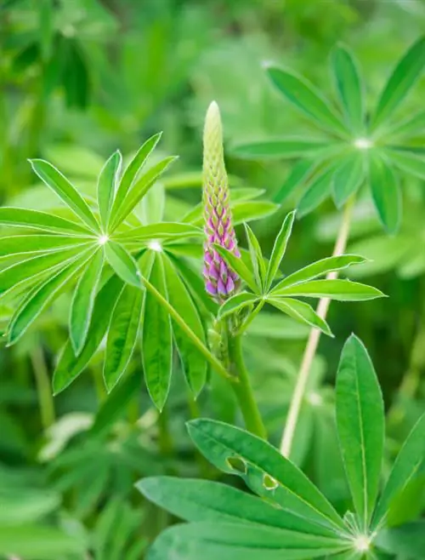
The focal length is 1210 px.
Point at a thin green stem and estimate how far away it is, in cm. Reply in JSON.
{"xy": [314, 343], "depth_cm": 66.3}
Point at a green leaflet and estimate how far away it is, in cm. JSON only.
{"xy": [219, 504], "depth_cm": 53.6}
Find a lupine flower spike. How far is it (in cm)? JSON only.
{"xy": [217, 212], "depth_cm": 54.9}
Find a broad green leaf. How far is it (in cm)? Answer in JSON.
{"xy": [359, 426], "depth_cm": 56.0}
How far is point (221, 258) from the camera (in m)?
0.56
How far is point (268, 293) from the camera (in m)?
0.56
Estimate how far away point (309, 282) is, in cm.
56.6
